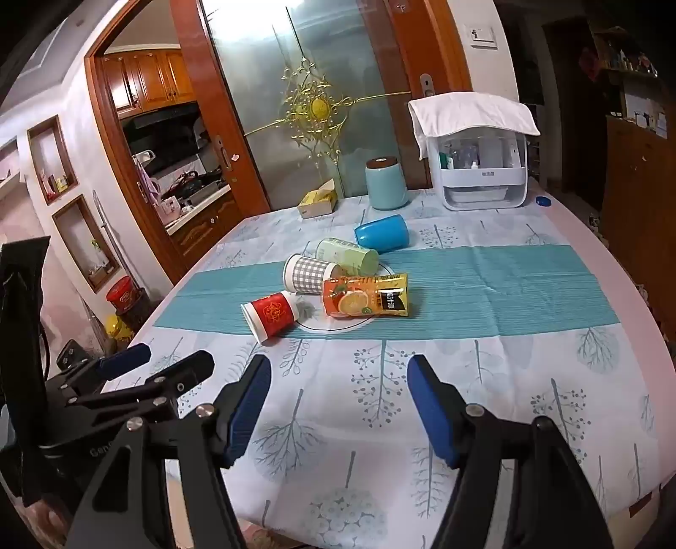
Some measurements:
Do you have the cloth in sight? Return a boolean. True
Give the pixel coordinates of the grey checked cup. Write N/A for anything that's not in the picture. (311,273)
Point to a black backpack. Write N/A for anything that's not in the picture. N/A
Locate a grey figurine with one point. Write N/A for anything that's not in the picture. N/A
